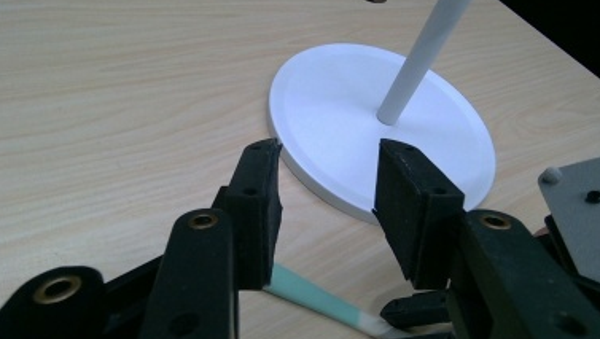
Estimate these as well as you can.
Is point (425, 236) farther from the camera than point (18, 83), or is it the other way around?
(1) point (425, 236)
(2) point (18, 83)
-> 2
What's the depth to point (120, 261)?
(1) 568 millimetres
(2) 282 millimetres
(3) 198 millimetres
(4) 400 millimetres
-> 3
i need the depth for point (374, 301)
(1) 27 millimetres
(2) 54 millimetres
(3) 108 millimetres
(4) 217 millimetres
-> 4
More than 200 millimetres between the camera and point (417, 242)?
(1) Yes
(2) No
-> 2
